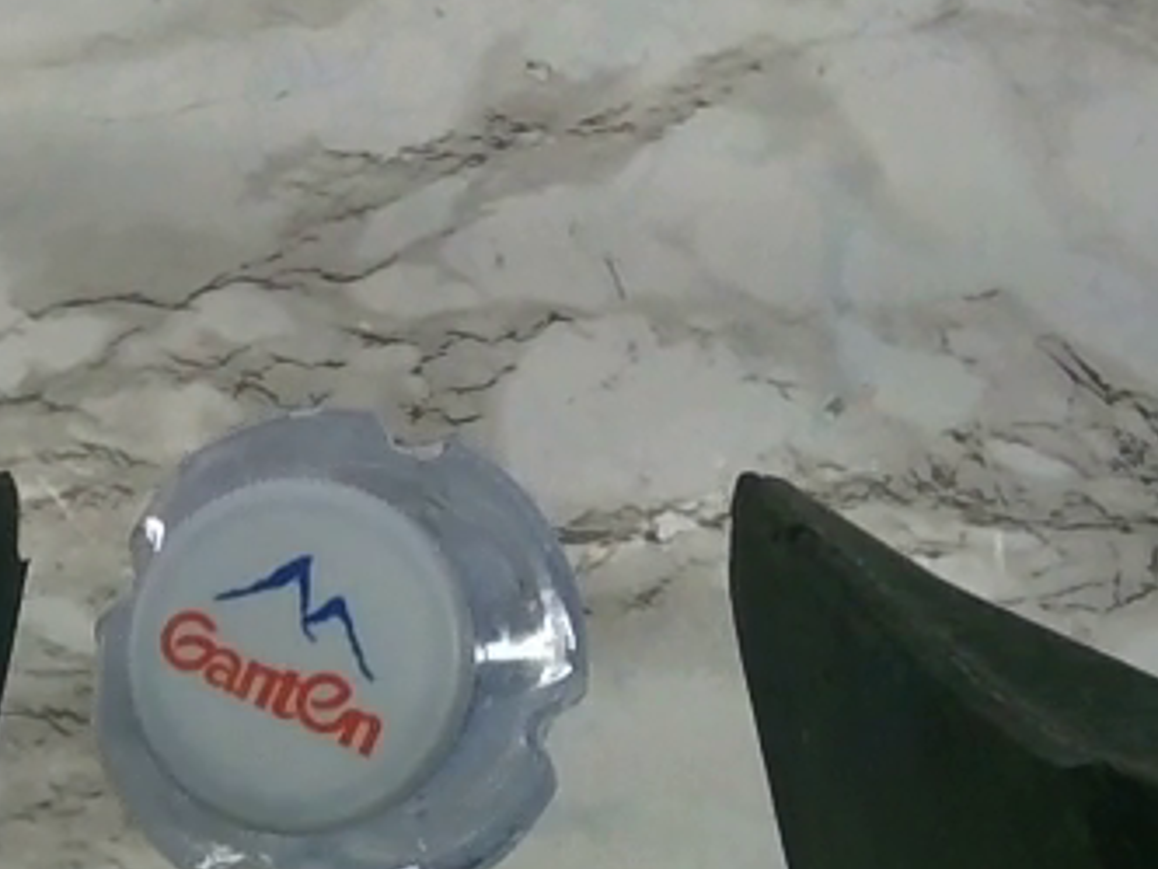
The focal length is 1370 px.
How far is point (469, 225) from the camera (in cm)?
31.6
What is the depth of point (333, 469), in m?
0.132
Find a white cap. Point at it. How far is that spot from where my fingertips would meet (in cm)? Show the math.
Where the fingertips would meet: at (368, 518), depth ≈ 14.9 cm
White cap: at (298, 661), depth ≈ 12.0 cm
Forward = object depth - fingertip depth = 12.0 - 14.9 = -2.9 cm
Right of the fingertips ≈ -0.5 cm
Down from the fingertips ≈ 0.9 cm
Straight-line distance = √(forward² + right² + down²) = √((-2.9)² + (-0.5)² + 0.9²) = 3.1 cm
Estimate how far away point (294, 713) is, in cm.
12.0
